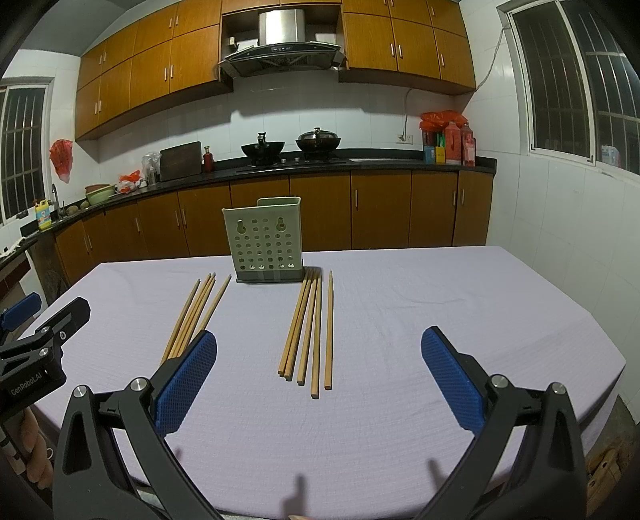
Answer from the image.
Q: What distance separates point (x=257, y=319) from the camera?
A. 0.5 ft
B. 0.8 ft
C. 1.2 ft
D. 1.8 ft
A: C
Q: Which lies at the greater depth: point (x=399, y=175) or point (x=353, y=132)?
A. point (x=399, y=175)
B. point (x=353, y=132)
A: B
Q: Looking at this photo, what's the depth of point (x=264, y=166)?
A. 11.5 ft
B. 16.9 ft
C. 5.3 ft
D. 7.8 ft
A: C
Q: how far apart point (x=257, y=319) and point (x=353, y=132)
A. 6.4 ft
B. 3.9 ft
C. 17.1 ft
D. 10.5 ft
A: A
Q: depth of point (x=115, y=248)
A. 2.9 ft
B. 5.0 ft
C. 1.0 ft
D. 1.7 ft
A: B
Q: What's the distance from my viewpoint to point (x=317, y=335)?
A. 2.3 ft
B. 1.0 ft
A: B
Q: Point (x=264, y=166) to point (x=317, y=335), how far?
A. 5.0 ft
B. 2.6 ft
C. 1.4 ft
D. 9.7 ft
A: A
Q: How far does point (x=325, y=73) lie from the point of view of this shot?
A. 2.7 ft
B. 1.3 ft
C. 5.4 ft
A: C
